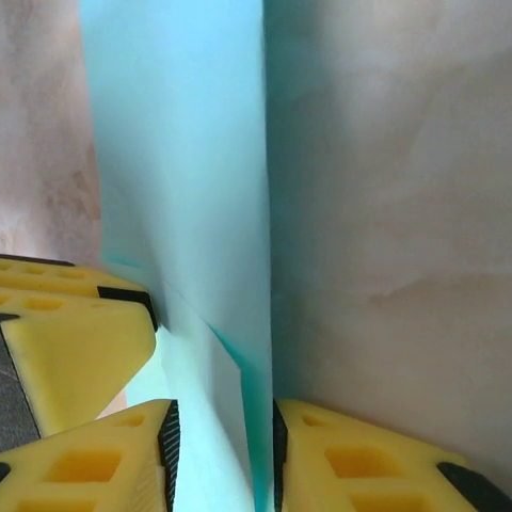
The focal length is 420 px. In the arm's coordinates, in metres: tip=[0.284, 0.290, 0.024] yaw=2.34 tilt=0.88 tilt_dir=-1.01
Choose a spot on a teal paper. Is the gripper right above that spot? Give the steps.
Teal paper: pixel (175, 64)
Going straight down, the gripper lands at: (238, 411)
Error right in the picture ≈ -0.027 m
Error up in the picture ≈ 0.076 m
Picture right, in the arm's axes = (cos(yaw), sin(yaw)) = (cos(2.34), sin(2.34)) = (-0.696, 0.718)
Picture up, in the arm's axes = (-sin(yaw), cos(yaw)) = (-0.718, -0.696)
Move = error right · picture right + error up · picture up = -0.027 · (-0.696, 0.718) + 0.076 · (-0.718, -0.696) = (-0.036, -0.072) m
New position = tip + move = (0.284, 0.290) + (-0.036, -0.072) = (0.248, 0.218) m
Length of the move = √((-0.036)² + (-0.072)²) = 0.080 m
Lined up (within 0.02 m)? 0.080 ≥ 0.02, so no
